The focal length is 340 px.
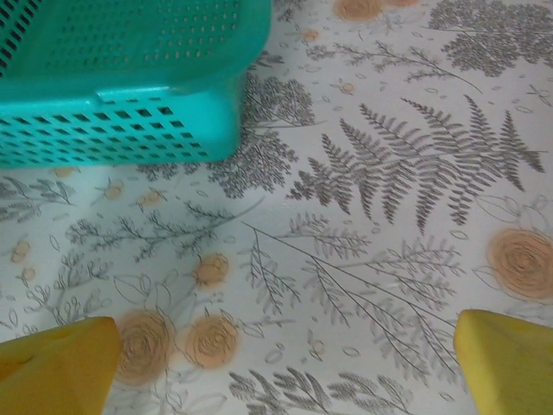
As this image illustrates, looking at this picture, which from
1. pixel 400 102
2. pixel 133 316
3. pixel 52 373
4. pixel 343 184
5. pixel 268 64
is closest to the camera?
pixel 52 373

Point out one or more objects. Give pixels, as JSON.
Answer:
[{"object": "teal mesh basket", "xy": [130, 86]}]

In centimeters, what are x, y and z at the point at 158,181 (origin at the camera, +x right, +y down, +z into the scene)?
(-8.2, -1.8, 22.9)

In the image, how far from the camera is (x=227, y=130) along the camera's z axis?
0.615 ft

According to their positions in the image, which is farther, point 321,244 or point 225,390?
point 321,244

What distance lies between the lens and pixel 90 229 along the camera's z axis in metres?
0.22

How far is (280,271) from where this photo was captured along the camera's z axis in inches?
7.59

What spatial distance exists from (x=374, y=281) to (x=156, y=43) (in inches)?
10.32

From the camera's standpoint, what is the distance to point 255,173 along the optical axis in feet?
0.73

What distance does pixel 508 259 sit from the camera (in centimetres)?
18.2

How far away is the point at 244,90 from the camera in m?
0.25

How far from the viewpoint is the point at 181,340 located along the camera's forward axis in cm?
18.2

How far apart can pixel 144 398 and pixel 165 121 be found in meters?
0.14

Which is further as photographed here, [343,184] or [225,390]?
[343,184]

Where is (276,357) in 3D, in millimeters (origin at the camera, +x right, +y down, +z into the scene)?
(-1, 77, 173)

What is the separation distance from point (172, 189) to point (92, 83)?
0.329ft

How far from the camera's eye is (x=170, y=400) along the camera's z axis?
0.17 metres

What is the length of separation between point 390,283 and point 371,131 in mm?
103
